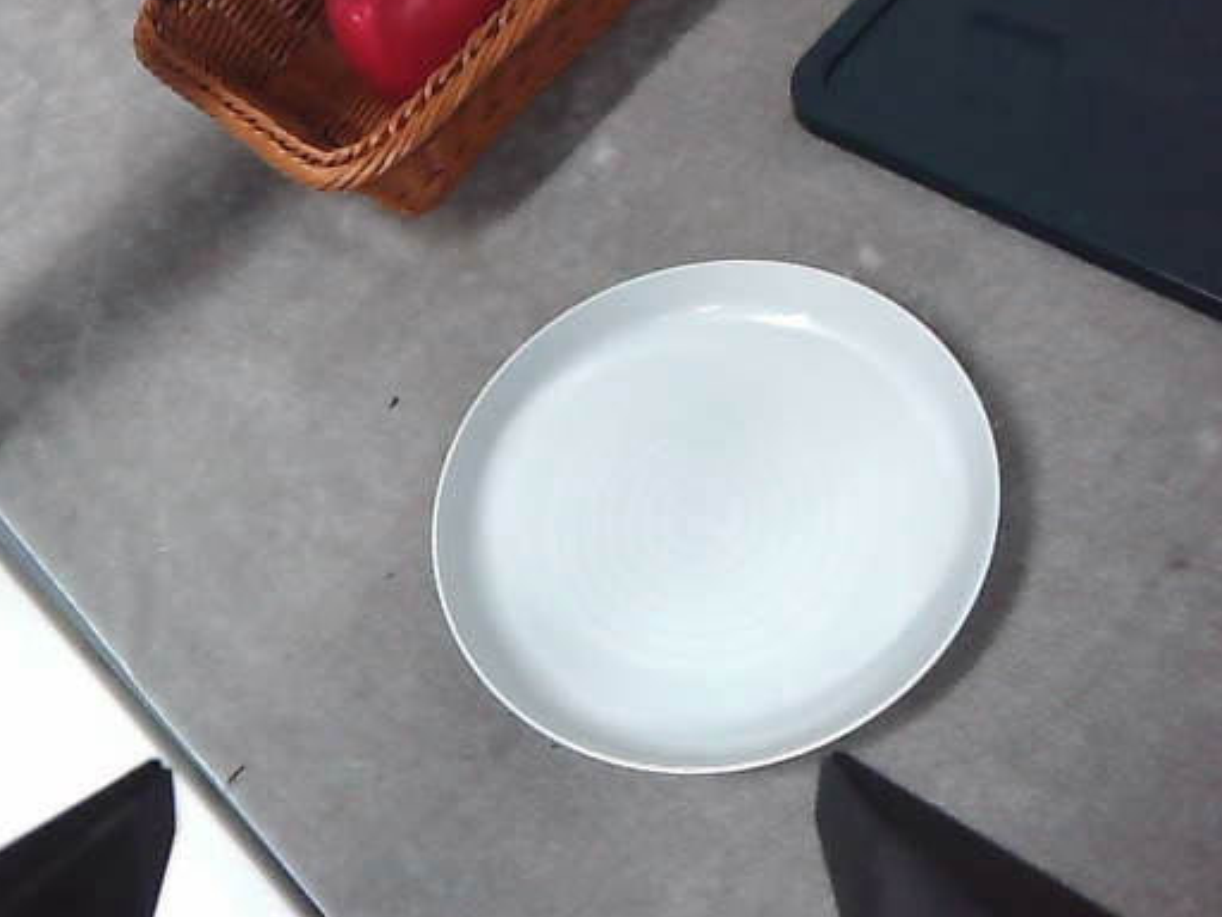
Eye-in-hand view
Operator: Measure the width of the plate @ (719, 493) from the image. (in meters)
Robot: about 0.183 meters
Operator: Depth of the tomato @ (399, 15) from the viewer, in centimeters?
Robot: about 44.0 centimeters
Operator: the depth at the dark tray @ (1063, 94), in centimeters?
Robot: about 38.3 centimeters
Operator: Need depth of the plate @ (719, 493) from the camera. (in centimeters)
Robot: about 36.9 centimeters
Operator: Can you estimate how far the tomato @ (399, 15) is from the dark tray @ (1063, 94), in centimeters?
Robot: about 25.3 centimeters
